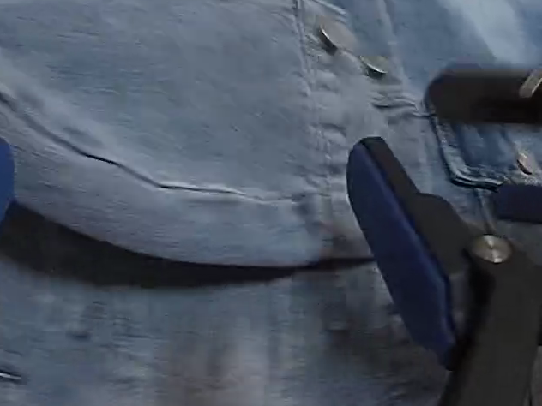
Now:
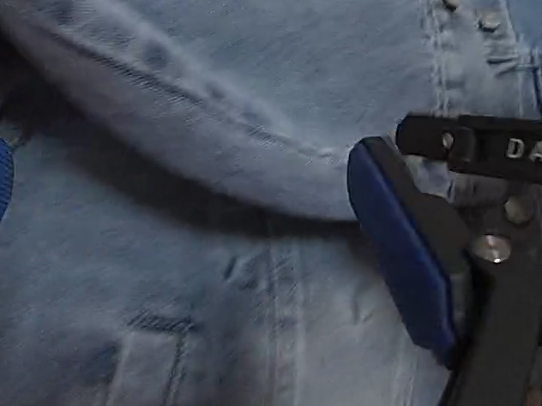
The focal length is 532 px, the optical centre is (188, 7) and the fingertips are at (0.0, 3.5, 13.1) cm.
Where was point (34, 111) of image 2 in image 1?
out of view
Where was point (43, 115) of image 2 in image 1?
out of view
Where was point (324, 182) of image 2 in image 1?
[171, 215]
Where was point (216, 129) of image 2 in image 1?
[42, 147]
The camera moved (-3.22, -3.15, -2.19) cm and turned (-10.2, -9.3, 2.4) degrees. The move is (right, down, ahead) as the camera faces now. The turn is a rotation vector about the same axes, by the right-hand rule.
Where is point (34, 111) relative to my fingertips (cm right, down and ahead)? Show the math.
In image 1: out of view, so can't triangulate
Depth by eye ≈ 24.5 cm
Right of the camera ≈ -7.4 cm
Down from the camera ≈ 5.0 cm
From the fingertips = (right, down, depth) - fingertips = (-7.4, 5.0, 24.5) - (0.0, 3.5, 13.1) = (-7.4, 1.5, 11.4) cm
Between the fingers? no
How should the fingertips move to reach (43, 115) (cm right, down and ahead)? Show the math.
In image 1: out of view, so can't triangulate
Depth by eye ≈ 24.5 cm
Right of the camera ≈ -7.0 cm
Down from the camera ≈ 5.2 cm
From the fingertips = (right, down, depth) - fingertips = (-7.0, 5.2, 24.5) - (0.0, 3.5, 13.1) = (-7.0, 1.7, 11.4) cm
Between the fingers? no
